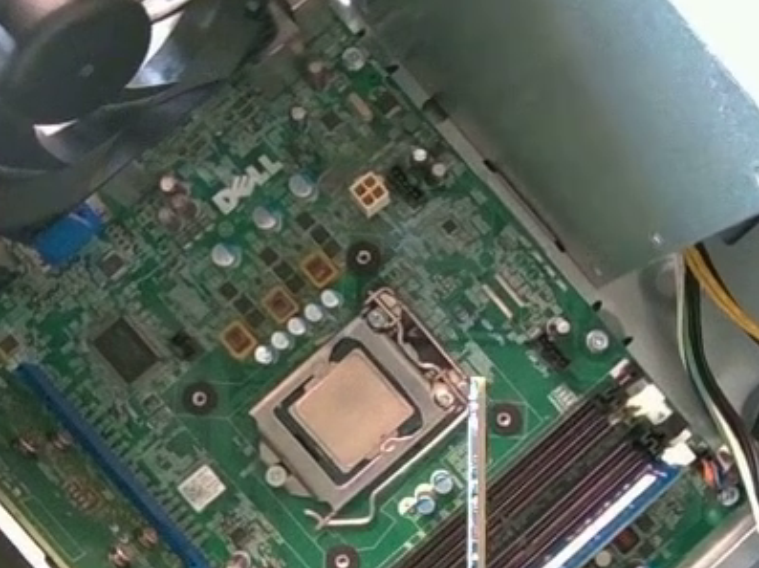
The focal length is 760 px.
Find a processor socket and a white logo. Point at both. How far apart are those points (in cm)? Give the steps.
Processor socket: pixel (381, 389), depth ≈ 26.1 cm
White logo: pixel (262, 173), depth ≈ 26.5 cm
Gap across the image ≈ 8.6 cm
Depth gap = 26.5 − 26.1 = 0.4 cm
Total distance = √(gap across the image² + depth gap²) = √(8.6² + 0.4²) = 8.6 cm
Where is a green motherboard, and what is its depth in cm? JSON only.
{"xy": [207, 406], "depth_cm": 26.2}
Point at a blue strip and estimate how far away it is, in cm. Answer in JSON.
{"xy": [33, 377], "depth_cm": 25.0}
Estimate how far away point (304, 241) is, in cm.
26.5
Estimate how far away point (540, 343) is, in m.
0.265
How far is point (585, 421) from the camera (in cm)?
26.4
